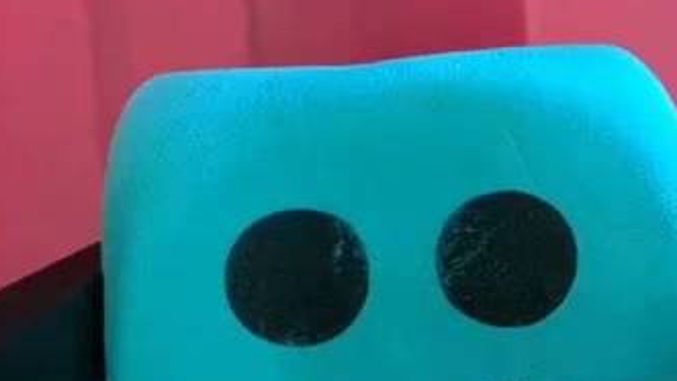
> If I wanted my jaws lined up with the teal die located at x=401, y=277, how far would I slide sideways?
0.4 centimeters left
